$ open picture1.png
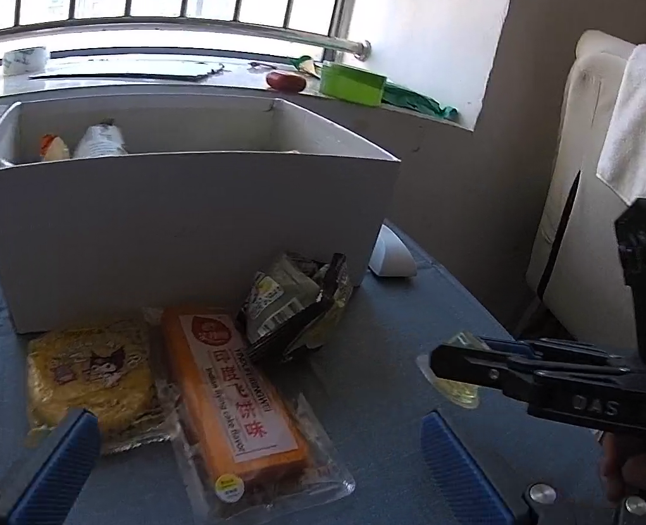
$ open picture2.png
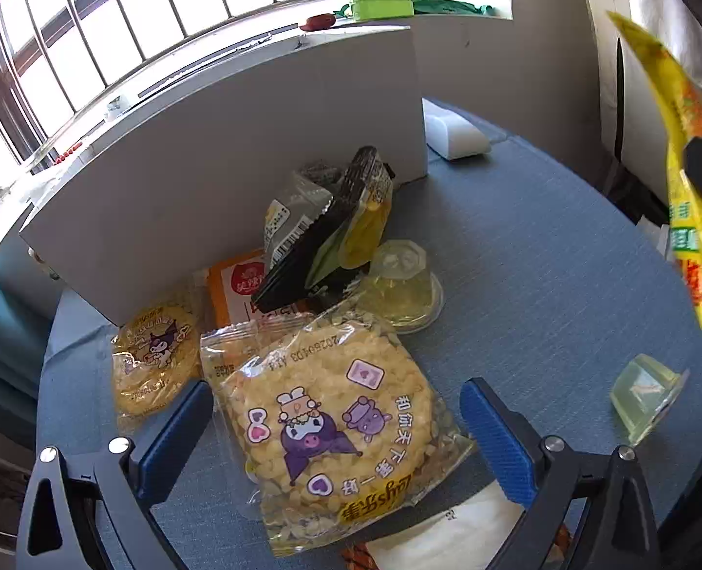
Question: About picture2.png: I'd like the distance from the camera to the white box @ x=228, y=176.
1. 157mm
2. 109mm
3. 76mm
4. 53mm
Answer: 1

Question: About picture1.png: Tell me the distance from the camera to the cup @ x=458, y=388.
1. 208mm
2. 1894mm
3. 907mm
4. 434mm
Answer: 1

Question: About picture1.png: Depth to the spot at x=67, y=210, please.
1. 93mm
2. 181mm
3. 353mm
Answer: 2

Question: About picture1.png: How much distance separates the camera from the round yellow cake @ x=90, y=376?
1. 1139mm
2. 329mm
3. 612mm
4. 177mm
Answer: 4

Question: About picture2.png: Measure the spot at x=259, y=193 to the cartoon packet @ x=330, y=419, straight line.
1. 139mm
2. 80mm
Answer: 1

